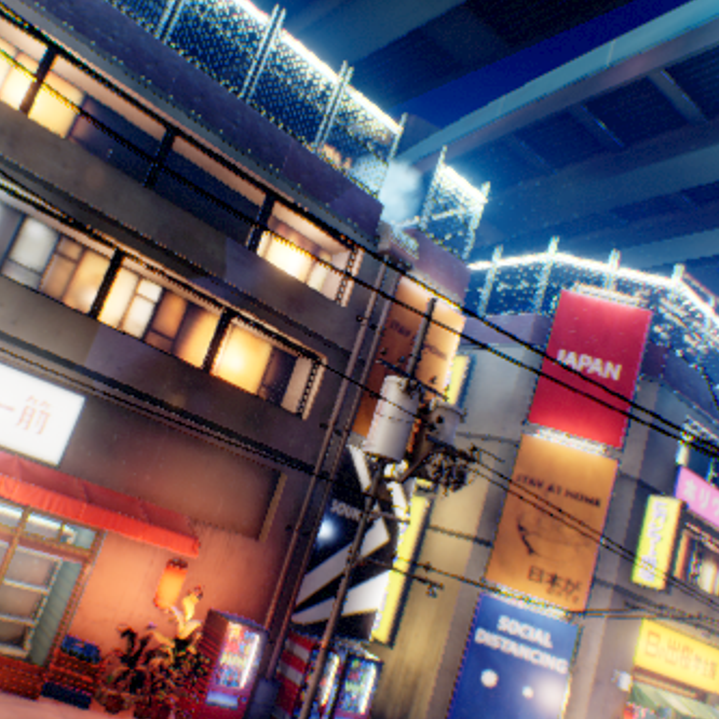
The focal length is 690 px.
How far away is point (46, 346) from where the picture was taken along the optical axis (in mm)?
12475

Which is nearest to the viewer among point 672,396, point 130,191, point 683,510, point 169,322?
point 130,191

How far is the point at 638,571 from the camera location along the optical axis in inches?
804

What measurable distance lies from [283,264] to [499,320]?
8.62 meters

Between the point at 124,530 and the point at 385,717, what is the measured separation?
11.3 meters

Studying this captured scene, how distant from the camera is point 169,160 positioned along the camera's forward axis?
50.2 feet

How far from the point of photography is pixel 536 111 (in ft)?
106

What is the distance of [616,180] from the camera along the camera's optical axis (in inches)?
1268

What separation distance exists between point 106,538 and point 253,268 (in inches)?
262

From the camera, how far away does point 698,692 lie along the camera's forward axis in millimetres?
23726

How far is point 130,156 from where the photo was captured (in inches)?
578

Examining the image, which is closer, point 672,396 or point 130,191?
point 130,191

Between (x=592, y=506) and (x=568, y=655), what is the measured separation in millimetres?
3992

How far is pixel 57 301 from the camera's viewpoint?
12790 mm

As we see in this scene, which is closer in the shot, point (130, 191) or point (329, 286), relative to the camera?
point (130, 191)

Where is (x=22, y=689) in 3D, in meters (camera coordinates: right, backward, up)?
(-5.87, -11.29, -5.75)

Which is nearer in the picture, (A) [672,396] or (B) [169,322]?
(B) [169,322]

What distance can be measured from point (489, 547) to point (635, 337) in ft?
24.7

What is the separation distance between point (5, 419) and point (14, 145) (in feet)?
16.9

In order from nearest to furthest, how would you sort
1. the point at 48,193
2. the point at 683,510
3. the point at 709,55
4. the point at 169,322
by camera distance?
1. the point at 48,193
2. the point at 169,322
3. the point at 683,510
4. the point at 709,55

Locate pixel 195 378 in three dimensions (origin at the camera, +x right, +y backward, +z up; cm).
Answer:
(-360, -1458, -42)

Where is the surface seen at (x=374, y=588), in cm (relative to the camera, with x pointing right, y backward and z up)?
(27, -1767, -576)

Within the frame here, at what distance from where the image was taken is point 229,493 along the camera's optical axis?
15.5 m
